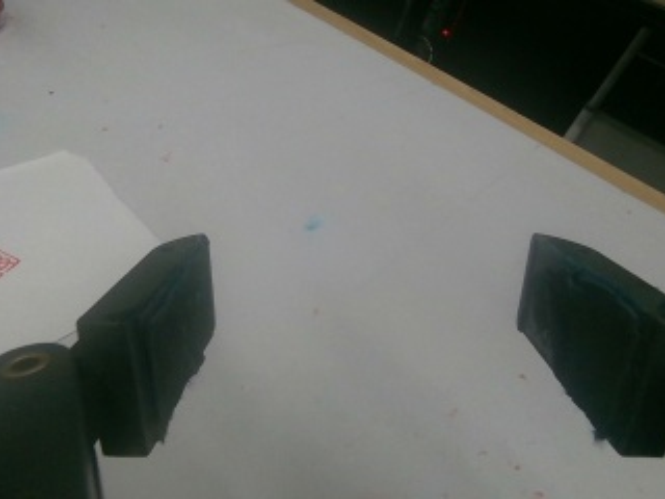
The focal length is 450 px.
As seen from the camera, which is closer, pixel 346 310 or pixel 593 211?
pixel 346 310

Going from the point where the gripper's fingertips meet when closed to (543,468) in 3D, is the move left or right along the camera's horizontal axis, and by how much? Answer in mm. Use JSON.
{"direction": "right", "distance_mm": 75}

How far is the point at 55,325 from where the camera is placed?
169 mm

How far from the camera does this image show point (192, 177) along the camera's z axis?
25.2 cm

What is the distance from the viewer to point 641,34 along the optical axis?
1.308 m

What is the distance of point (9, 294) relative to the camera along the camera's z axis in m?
0.174

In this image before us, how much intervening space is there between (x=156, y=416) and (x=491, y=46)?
2017 millimetres

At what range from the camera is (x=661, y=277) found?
299mm

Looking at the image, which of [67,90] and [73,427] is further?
[67,90]

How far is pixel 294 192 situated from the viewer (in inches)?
10.44

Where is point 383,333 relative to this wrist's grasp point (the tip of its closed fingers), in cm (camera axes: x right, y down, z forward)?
(1.5, 3.0, 9.4)

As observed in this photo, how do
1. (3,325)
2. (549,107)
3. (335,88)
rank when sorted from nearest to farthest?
(3,325), (335,88), (549,107)

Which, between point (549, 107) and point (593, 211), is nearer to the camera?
point (593, 211)

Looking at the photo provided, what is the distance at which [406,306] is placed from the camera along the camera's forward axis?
0.222 metres

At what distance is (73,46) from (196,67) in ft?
0.281

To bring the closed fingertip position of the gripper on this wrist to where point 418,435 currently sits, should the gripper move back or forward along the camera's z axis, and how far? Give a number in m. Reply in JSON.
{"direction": "forward", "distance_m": 0.063}

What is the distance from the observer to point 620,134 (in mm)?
1453

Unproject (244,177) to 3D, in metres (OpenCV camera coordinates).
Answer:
(-0.051, -0.042, 0.263)

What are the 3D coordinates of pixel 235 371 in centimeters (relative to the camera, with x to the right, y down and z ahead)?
(-3.8, 4.7, 17.5)

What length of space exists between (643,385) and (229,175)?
0.750ft

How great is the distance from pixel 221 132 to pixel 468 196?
172 mm

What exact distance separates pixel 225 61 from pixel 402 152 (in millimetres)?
165

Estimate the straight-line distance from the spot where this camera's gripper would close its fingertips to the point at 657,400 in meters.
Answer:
0.061

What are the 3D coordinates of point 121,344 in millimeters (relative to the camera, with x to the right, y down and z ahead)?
(-30, 14, 64)

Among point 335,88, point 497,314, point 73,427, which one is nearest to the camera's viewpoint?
point 73,427

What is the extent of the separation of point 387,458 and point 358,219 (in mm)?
136

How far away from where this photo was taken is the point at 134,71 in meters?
0.320
